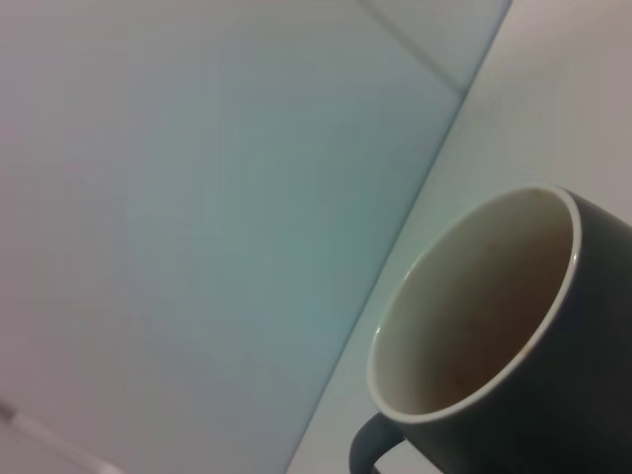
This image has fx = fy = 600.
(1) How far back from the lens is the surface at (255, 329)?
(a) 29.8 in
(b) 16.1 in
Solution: b
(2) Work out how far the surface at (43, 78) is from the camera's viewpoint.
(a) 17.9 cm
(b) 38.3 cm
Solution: b
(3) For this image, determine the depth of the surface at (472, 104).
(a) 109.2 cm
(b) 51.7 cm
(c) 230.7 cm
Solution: b
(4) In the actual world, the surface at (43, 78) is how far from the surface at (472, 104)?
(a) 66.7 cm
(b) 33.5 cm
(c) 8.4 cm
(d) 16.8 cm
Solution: b
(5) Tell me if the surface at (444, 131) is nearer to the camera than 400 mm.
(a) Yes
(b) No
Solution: b
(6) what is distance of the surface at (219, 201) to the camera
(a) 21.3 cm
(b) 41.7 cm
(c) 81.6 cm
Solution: b
